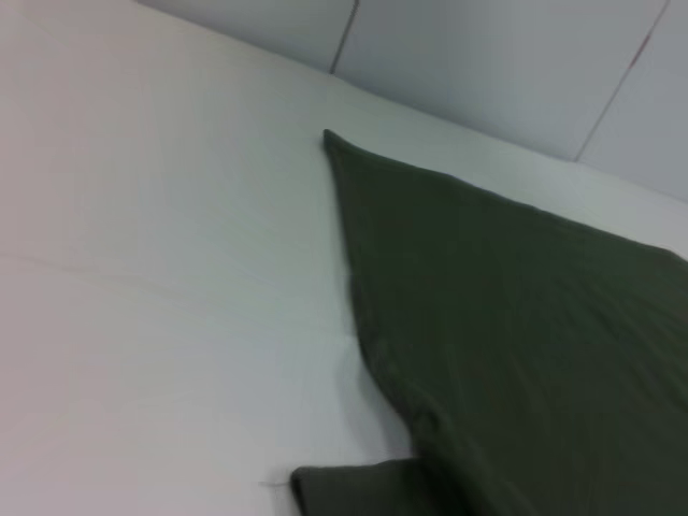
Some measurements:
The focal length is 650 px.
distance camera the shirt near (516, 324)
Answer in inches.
18 inches
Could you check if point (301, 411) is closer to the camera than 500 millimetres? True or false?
true
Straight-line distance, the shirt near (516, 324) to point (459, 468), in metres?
0.18 metres
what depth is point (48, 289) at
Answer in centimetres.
30 centimetres
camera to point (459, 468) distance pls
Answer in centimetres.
30 centimetres
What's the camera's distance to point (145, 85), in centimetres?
57 centimetres
